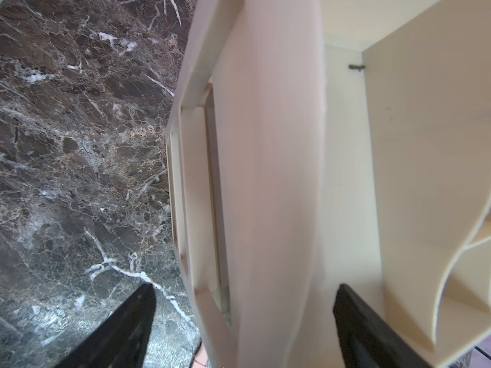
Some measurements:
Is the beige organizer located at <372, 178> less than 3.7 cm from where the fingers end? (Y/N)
N
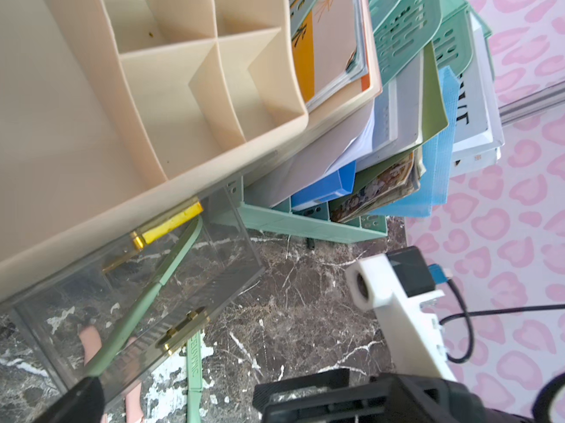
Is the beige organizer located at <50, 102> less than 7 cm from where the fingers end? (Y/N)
N
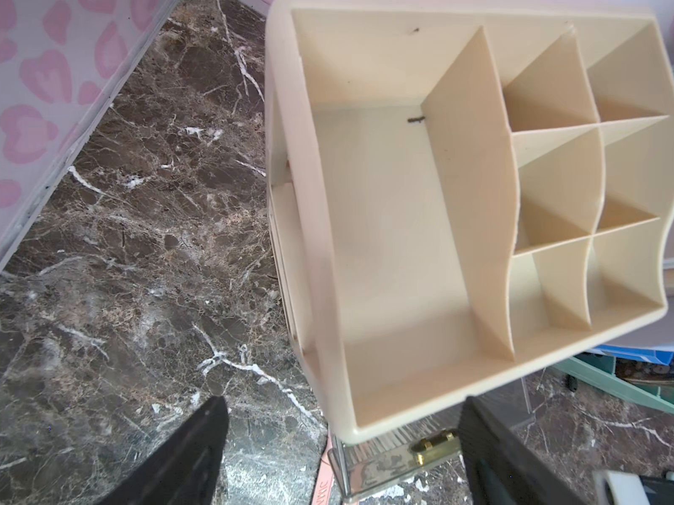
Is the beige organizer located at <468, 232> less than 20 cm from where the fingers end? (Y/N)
Y
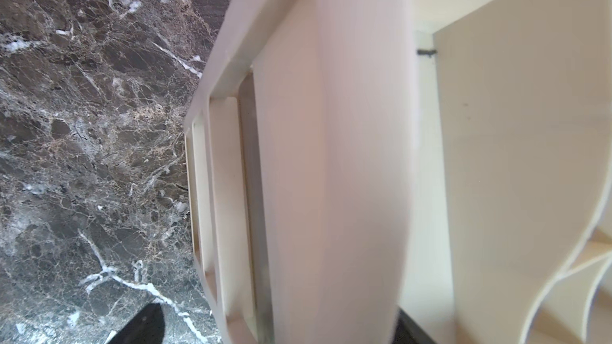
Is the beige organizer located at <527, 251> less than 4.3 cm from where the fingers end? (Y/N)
N
